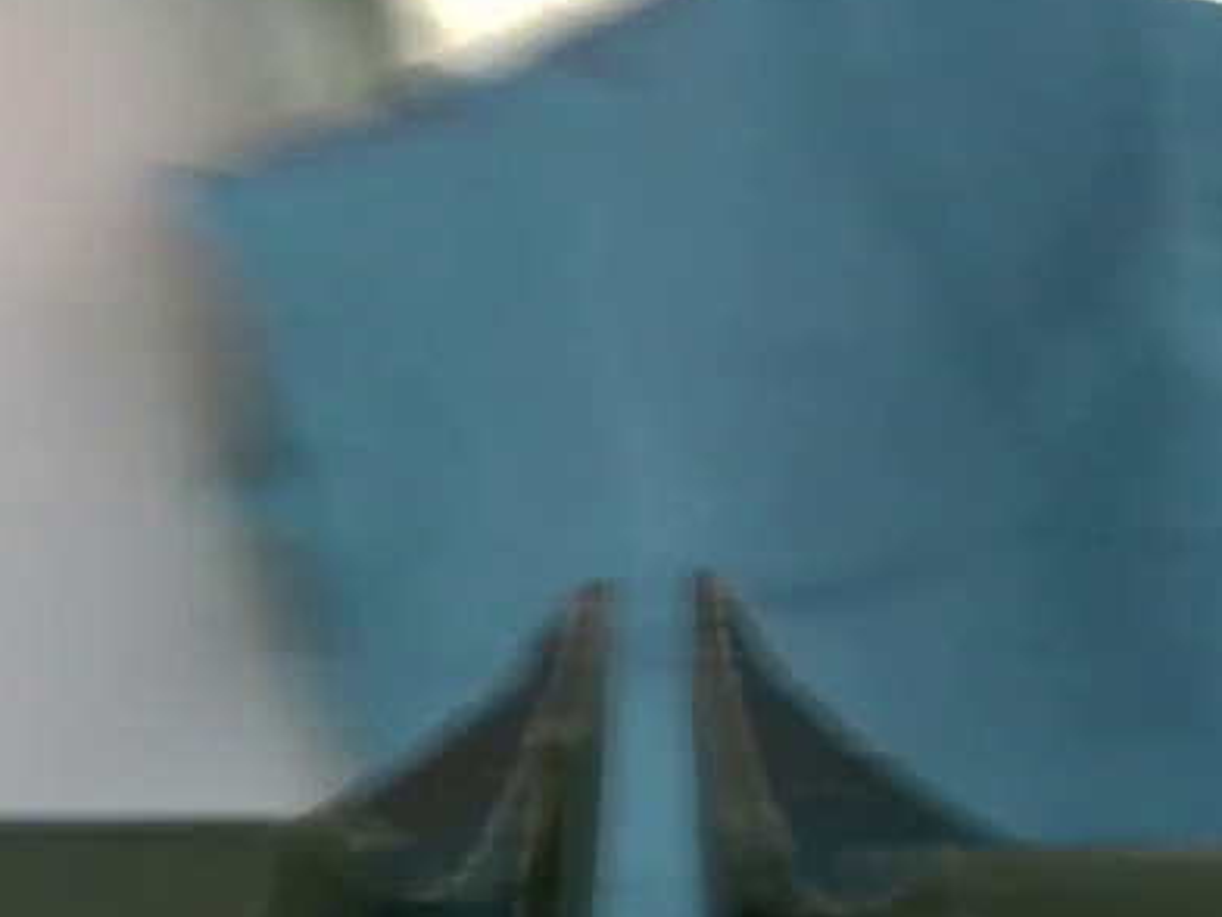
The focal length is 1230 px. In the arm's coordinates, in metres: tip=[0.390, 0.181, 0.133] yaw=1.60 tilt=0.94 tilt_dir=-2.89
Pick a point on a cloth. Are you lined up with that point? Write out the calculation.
Cloth: at (1130, 375)
Where the gripper would land, going straight down: (802, 559)
Error right in the image ≈ 0.061 m
Error up in the image ≈ 0.034 m
Image right, in the arm's axes = (cos(yaw), sin(yaw)) = (cos(1.60), sin(1.60)) = (-0.029, 1.000)
Image up, in the arm's axes = (-sin(yaw), cos(yaw)) = (-1.000, -0.029)
Move = error right * image right + error up * image up = 0.061 * (-0.029, 1.000) + 0.034 * (-1.000, -0.029) = (-0.036, 0.060) m
Goal = tip + move = (0.390, 0.181) + (-0.036, 0.060) = (0.354, 0.241) m
Length of the move = sqrt((-0.036)^2 + 0.060^2) = 0.070 m
Lined up (within 0.02 m)? 0.070 >= 0.02, so no
